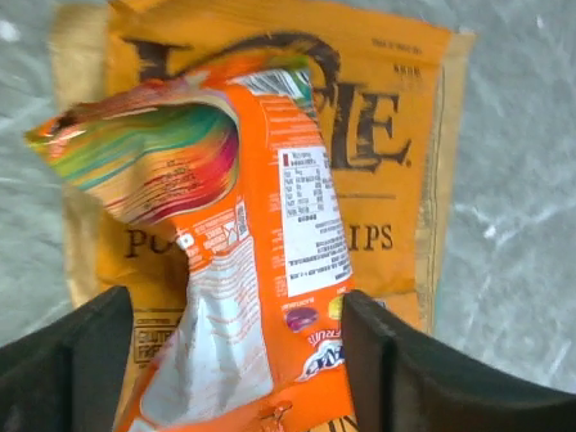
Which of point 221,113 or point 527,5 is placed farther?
point 527,5

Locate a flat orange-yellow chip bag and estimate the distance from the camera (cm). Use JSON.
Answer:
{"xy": [388, 100], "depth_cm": 26.3}

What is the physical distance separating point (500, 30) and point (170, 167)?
0.241 meters

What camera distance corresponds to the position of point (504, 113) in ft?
1.077

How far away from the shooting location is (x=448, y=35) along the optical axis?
273 mm

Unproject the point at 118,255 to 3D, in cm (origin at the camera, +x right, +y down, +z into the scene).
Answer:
(-7.2, 1.7, 21.1)

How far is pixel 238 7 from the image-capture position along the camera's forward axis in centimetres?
22.4

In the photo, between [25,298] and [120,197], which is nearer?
[120,197]

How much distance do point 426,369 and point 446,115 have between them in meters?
0.230

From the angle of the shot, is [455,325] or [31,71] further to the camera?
[455,325]

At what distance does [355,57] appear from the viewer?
0.250m

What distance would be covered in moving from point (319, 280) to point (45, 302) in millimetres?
119

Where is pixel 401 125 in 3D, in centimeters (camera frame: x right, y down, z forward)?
(5.9, -4.7, 26.9)

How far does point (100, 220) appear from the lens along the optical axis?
0.209 metres

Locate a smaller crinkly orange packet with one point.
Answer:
(260, 189)

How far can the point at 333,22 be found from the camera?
0.795 ft

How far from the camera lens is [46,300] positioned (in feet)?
0.694

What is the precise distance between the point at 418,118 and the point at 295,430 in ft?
0.556

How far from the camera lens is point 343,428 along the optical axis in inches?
8.92
